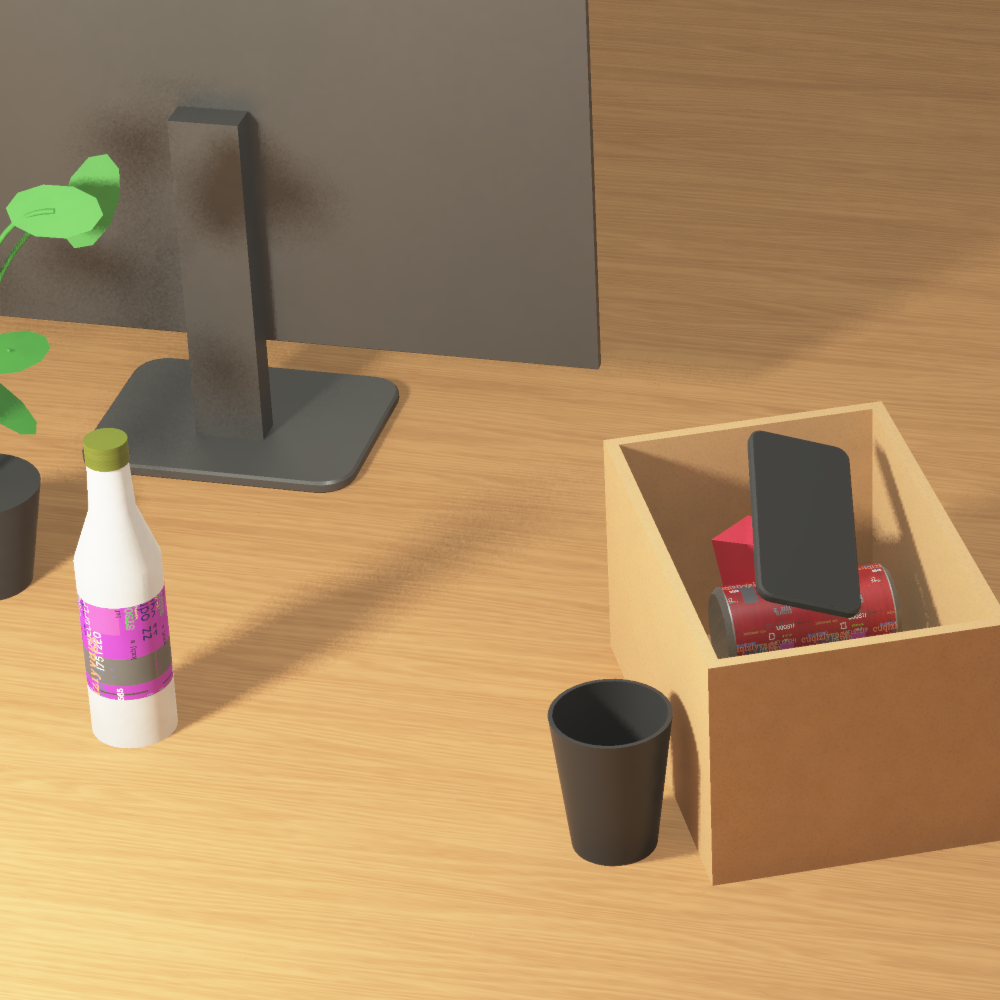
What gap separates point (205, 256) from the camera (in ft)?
10.542

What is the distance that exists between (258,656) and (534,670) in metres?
0.200

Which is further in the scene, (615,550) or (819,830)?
(615,550)

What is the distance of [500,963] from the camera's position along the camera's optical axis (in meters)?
2.716

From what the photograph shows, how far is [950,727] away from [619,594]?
1.018ft

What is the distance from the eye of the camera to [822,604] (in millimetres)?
2822

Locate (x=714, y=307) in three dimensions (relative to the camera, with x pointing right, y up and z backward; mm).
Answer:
(175, 157, -3461)

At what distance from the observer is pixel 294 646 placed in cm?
304.9

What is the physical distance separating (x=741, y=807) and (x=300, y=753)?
34.6 centimetres

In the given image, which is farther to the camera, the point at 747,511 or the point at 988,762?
the point at 747,511

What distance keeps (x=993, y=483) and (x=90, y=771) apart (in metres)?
0.739

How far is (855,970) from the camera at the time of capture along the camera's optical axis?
269.4 cm

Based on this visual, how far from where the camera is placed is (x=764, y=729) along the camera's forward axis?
2724 mm

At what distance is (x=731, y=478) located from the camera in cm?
297.1

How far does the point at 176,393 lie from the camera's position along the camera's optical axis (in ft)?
11.011

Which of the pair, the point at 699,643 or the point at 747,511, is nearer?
the point at 699,643

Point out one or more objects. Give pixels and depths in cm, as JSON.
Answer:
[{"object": "phone", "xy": [803, 524], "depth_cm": 286.6}, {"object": "cup", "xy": [612, 766], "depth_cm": 274.8}]

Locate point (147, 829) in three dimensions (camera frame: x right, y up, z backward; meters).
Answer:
(-0.238, -0.222, -2.861)
